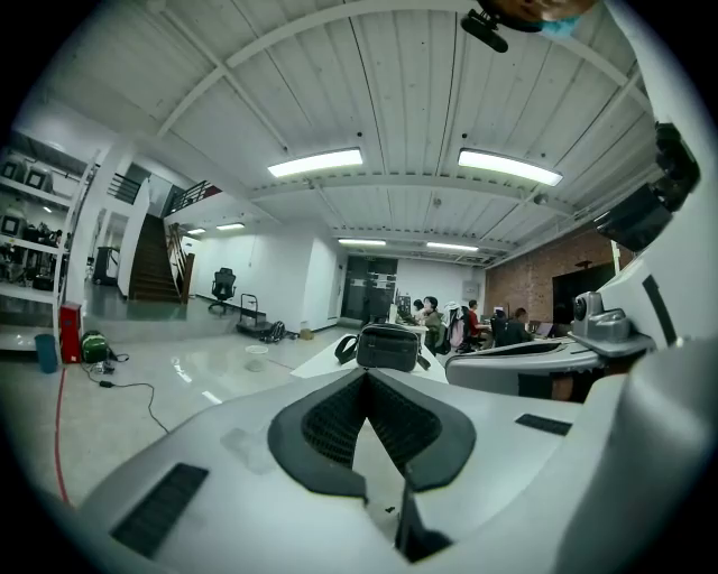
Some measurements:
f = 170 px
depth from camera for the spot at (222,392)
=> Somewhere near 115 centimeters.
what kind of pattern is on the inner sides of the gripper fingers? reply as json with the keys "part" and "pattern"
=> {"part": "inner sides of the gripper fingers", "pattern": "grid-like mesh"}
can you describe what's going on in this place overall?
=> it's a big indoor workspace with a white ceiling, bright strip lights and a staircase off to the left. a few people are sitting at desks on the right near a brick wall, and a black bag sits on a white table just past the gripper. there are shelves of equipment on the far left and some cables on the floor.
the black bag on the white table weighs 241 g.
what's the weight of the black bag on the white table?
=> the black bag weighs 241 g.
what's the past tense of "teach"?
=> it's "taught"
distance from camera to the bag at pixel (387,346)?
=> Close to 64 centimeters.
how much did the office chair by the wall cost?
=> can't tell from the photo
